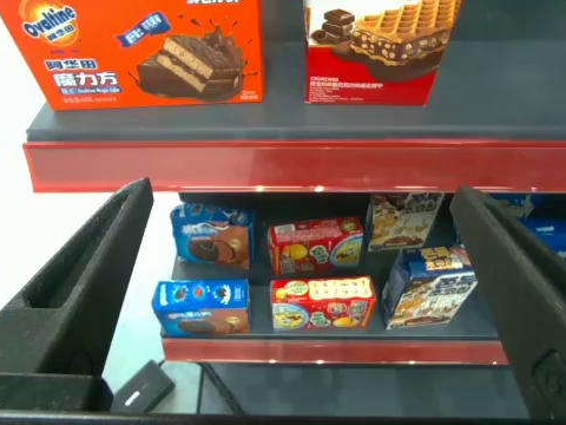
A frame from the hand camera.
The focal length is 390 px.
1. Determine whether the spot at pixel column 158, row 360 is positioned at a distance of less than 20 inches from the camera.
no
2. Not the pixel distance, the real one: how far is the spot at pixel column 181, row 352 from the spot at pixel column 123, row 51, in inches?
17
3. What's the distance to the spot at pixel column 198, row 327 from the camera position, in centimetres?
52
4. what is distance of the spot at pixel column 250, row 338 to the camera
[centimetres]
54
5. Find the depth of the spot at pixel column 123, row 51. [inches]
10
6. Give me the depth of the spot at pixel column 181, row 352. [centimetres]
55
